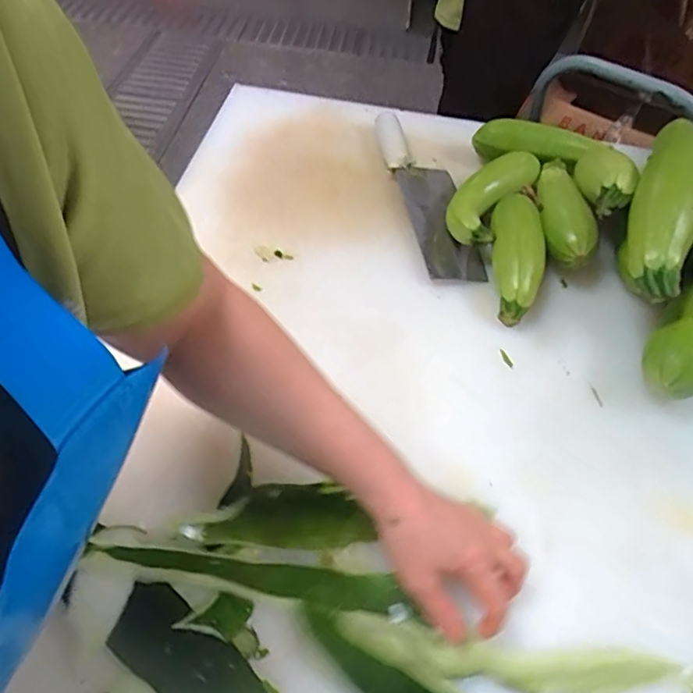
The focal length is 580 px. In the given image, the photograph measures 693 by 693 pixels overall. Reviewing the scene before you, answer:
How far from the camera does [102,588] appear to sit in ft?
1.355

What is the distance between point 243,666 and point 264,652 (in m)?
0.018

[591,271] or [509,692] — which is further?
[591,271]

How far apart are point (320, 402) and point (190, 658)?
0.642 ft

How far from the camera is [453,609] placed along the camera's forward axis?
0.400 metres

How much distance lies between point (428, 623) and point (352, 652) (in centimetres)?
5.7

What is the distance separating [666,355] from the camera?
54.5cm

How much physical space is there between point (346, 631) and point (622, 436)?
30.7 cm

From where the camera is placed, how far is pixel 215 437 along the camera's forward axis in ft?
1.613

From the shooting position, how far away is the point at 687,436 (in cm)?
53.3

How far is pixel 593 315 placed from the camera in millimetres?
607

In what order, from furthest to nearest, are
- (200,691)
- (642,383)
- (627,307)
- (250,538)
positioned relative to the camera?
(627,307)
(642,383)
(250,538)
(200,691)

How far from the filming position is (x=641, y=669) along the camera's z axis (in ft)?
1.348

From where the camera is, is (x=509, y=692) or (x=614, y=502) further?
(x=614, y=502)

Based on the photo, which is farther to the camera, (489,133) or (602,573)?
(489,133)

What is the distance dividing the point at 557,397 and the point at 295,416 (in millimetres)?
279

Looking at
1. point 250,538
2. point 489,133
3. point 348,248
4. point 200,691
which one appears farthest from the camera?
point 489,133

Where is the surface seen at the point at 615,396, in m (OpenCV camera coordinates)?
(0.258, 0.048, 0.553)

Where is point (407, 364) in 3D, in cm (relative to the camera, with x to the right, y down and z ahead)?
(6.1, 1.8, 57.2)

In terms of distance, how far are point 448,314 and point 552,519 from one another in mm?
227

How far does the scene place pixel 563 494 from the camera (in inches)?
19.73

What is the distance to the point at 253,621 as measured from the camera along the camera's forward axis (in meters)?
0.416

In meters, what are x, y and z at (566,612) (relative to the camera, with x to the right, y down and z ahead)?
(0.171, 0.206, 0.448)
